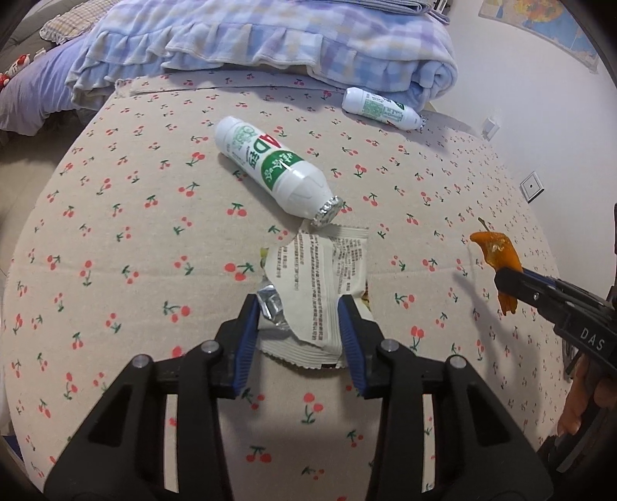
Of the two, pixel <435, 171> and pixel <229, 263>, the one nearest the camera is pixel <229, 263>.
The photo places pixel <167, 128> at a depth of 19.4 cm.
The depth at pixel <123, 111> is 19.9 cm.
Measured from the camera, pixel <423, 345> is 14.0 cm away.
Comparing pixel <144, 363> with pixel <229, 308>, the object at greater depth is pixel <229, 308>.
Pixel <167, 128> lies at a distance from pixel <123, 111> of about 9.5 cm.
